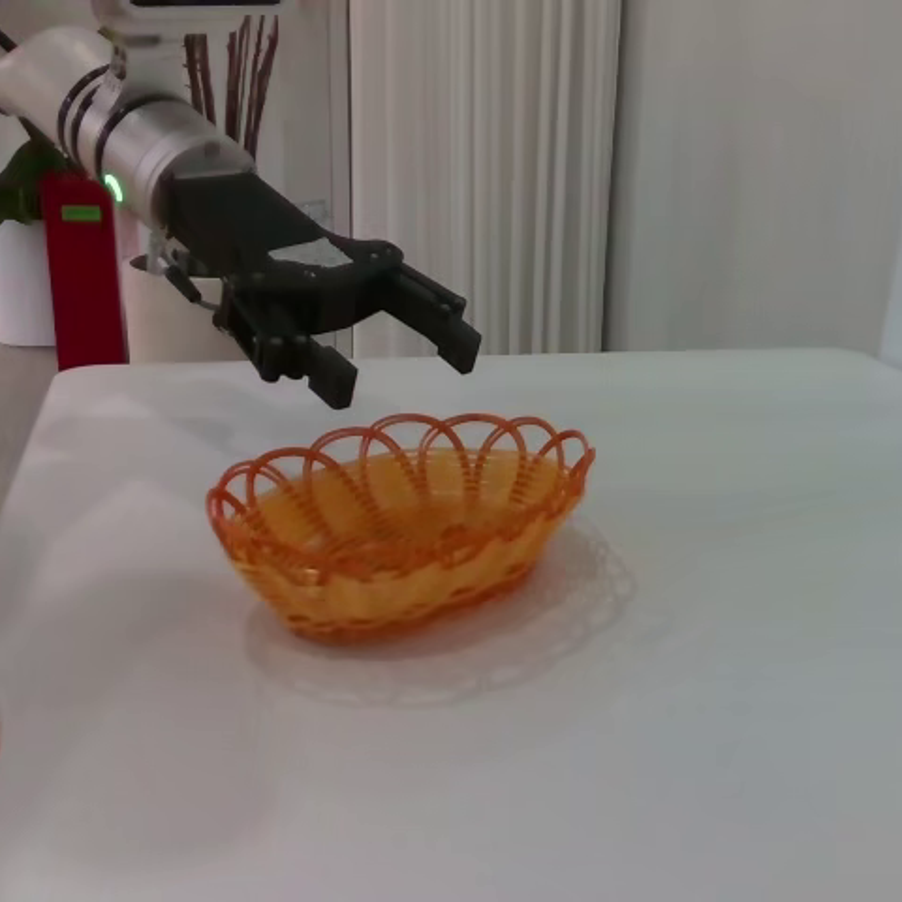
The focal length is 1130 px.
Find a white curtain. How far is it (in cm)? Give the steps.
Pixel: (483, 170)
Endpoints: (354, 177), (609, 177)
Apparent span = 609 − 354 = 255 px
True span ≈ 39.0 cm
Depth = focal length × true span ÷ apparent span = 1130 × 39.0 ÷ 255 = 172.8 cm
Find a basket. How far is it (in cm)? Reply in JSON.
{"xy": [399, 517], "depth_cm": 50.7}
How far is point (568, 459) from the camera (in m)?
0.63
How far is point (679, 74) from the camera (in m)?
1.54
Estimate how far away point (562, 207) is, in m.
1.78
